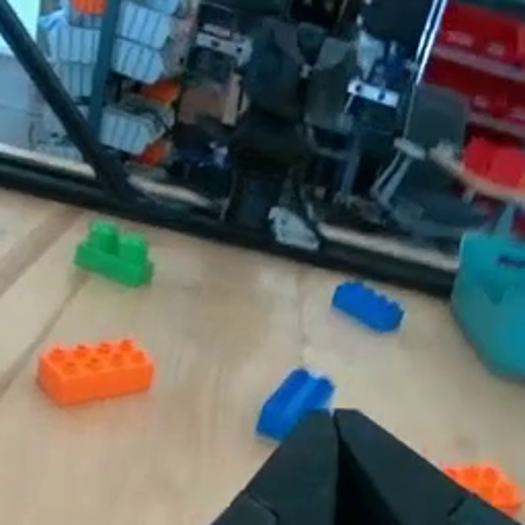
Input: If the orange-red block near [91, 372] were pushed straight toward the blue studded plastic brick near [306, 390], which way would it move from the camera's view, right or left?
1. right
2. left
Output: 1. right
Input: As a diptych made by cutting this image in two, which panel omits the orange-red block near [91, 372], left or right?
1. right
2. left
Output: 1. right
